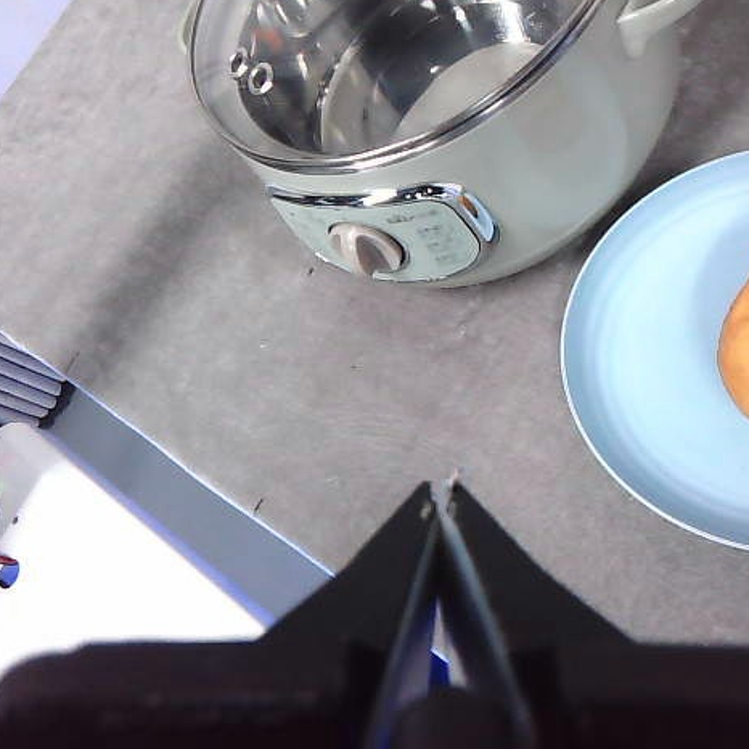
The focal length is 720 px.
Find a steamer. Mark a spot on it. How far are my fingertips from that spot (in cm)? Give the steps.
Where the fingertips would meet: at (439, 500), depth ~ 13.4 cm
Steamer: at (460, 156), depth ~ 31.8 cm
Forward = object depth - fingertip depth = 31.8 - 13.4 = 18.4 cm
Right of the fingertips ~ 0.9 cm
Down from the fingertips ~ -11.6 cm
Distance = sqrt(forward**2 + right**2 + down**2) = sqrt(18.4**2 + 0.9**2 + (-11.6)**2) = 21.8 cm
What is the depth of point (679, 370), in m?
0.364
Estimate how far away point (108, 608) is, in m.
0.456
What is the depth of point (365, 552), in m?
0.100
